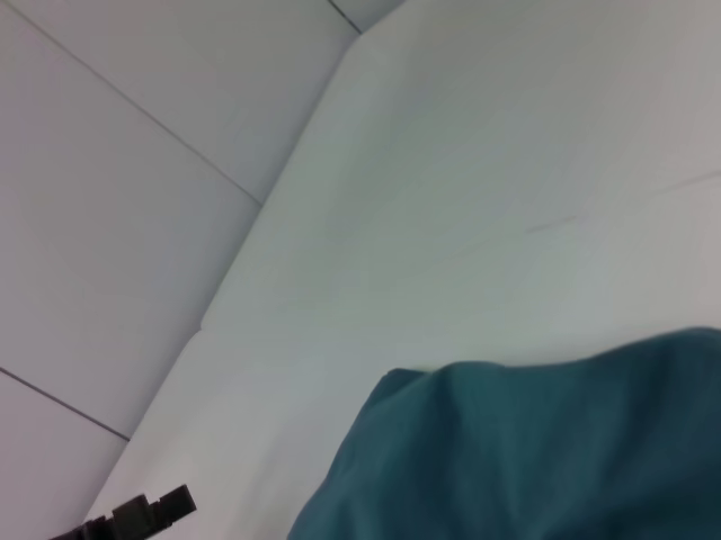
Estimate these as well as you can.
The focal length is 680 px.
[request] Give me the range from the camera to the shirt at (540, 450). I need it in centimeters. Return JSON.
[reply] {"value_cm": 29.1}
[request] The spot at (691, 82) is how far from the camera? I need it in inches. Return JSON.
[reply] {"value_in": 17.4}
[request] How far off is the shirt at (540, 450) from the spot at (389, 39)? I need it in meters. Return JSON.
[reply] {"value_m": 0.849}
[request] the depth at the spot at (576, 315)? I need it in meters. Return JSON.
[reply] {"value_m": 0.394}
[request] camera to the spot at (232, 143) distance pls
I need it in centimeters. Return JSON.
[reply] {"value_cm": 102.1}
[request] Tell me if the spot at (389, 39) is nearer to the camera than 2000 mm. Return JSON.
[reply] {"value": true}
